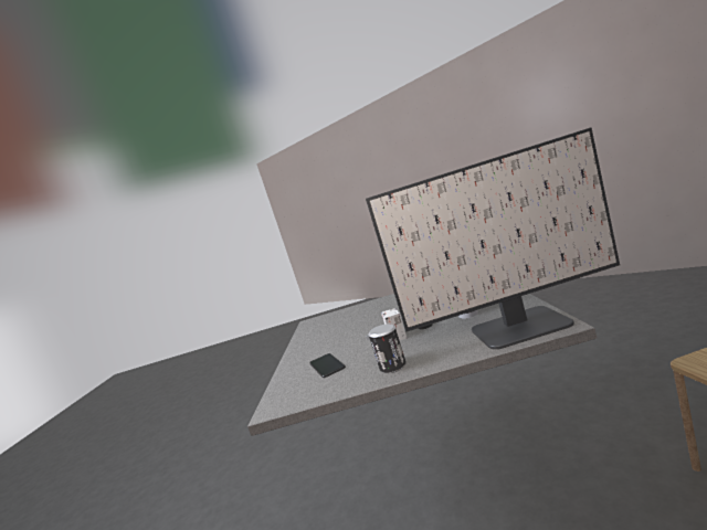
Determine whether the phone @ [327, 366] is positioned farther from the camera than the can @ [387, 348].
yes

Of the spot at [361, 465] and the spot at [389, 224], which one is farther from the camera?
spot at [361, 465]

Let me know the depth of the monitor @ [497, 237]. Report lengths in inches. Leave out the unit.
38.3

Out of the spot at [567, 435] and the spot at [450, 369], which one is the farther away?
spot at [567, 435]

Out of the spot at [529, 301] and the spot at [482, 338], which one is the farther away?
spot at [529, 301]

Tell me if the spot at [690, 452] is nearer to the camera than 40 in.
no

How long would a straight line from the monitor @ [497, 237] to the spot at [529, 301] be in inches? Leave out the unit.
12.4

